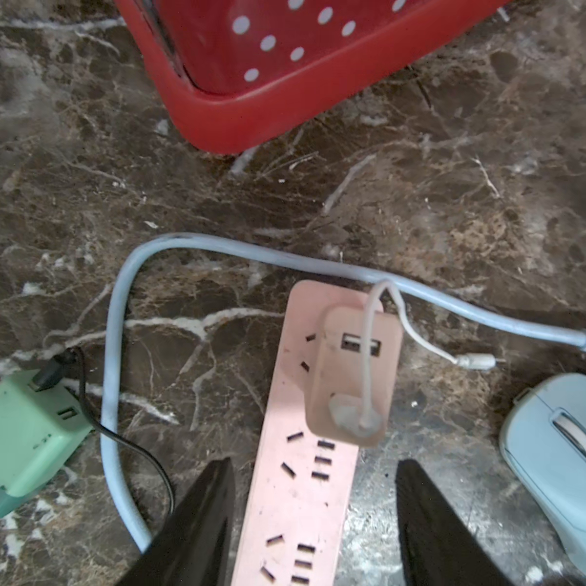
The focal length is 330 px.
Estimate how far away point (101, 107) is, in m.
0.18
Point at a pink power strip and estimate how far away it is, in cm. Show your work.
Position in the image: (304, 467)
Edge pixels: (262, 431), (358, 450)
Size in pixels = sqrt((358 - 262)^2 + (450 - 431)^2) = 98 px
Actual size: about 4.4 cm
Distance from the camera = focal length * actual size / size in pixels = 330 * 4.4 / 98 = 14.8 cm
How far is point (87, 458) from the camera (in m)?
0.17
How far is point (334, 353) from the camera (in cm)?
10.5
